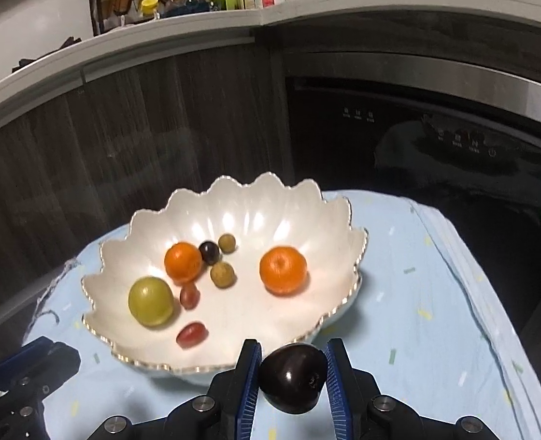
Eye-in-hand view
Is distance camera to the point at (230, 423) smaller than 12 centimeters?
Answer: Yes.
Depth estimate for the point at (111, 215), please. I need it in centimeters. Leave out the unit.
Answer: 54.2
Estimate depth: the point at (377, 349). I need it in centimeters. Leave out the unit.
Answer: 22.2
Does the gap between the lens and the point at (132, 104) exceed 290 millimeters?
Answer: Yes.
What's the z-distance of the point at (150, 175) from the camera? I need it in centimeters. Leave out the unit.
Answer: 56.5
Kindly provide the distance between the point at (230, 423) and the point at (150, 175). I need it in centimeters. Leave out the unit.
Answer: 57.2
